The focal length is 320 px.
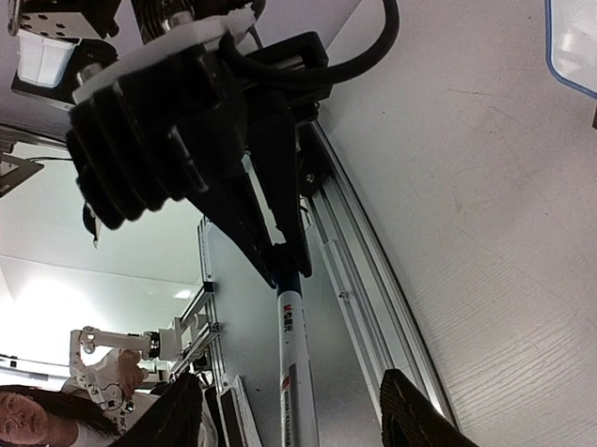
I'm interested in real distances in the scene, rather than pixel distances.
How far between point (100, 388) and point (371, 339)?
0.80m

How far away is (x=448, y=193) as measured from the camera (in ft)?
1.08

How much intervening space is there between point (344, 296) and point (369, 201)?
0.433ft

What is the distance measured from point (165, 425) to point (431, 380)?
0.30m

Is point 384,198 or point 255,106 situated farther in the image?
point 384,198

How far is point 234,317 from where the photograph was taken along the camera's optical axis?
2.283ft

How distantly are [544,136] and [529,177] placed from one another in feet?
0.14

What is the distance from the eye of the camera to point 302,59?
0.12 meters

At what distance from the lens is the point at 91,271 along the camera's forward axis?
1.51 meters

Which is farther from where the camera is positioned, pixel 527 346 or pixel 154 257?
pixel 154 257

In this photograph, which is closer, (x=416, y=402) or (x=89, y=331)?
(x=416, y=402)

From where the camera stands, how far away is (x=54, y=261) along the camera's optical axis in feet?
4.47

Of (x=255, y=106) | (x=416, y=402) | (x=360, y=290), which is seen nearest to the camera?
(x=416, y=402)

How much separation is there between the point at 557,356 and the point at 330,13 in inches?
25.39

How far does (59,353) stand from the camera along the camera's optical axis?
7.339 ft

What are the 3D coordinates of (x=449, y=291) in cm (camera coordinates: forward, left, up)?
(30.9, -15.8, -7.1)

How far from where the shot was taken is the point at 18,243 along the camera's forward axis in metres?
1.17

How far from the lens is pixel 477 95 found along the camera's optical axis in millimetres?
309

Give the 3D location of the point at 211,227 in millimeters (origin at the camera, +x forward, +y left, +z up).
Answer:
(926, 256, -12)

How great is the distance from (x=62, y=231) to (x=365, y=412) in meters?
1.46

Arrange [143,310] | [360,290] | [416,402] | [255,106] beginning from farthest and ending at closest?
1. [143,310]
2. [360,290]
3. [255,106]
4. [416,402]

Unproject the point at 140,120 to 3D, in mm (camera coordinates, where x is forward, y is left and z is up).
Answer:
(48, 27, 17)

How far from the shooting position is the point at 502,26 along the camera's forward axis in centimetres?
27.8
